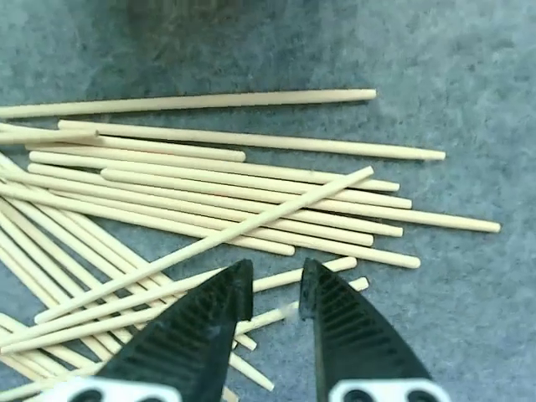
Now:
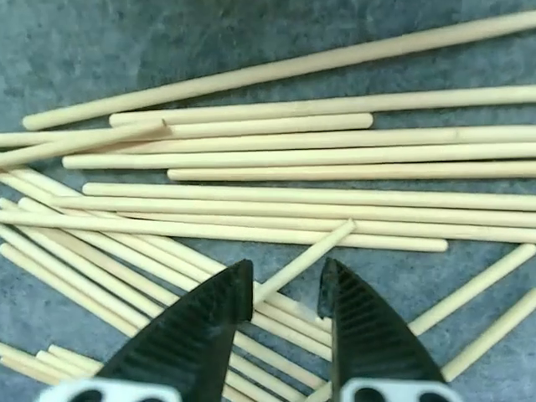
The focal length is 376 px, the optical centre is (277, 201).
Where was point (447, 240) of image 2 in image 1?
[294, 247]
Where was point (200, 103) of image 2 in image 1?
[128, 118]
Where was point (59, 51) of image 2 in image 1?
[36, 65]
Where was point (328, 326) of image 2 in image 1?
hidden
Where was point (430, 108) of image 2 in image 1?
[288, 145]
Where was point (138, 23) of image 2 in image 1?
[95, 55]
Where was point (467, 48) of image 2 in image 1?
[315, 107]
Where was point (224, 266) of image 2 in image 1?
[123, 245]
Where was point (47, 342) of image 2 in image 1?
out of view
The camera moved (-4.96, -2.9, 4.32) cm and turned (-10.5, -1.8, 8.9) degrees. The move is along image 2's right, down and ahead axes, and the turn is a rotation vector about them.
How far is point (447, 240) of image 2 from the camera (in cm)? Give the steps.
Same point in image 1: (294, 247)
Lens distortion: small
Without the rotation = (294, 247) rotated by (10.5, 1.8, -8.9) degrees = (307, 174)
Disparity in x = 307 − 447 = -140 px
Pixels from centre = 307 − 277 = 30 px
Depth = (focal length × move right − pixels from centre × move ahead) / disparity = (376 × (-4.96) − 30 × 4.32) / (-140) = (-1864.96 − 129.6) / (-140) = -1994.56 / (-140) = 14.2 cm
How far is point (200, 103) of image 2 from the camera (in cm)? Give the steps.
Same point in image 1: (128, 118)
Lens distortion: small
Without the rotation = (128, 118) rotated by (10.5, 1.8, -8.9) degrees = (117, 69)
Disparity in x = 117 − 200 = -83 px
Pixels from centre = 117 − 277 = -160 px
Depth = (focal length × move right − pixels from centre × move ahead) / disparity = (376 × (-4.96) − (-160) × 4.32) / (-83) = (-1864.96 − (-691.2)) / (-83) = -1173.76 / (-83) = 14.1 cm
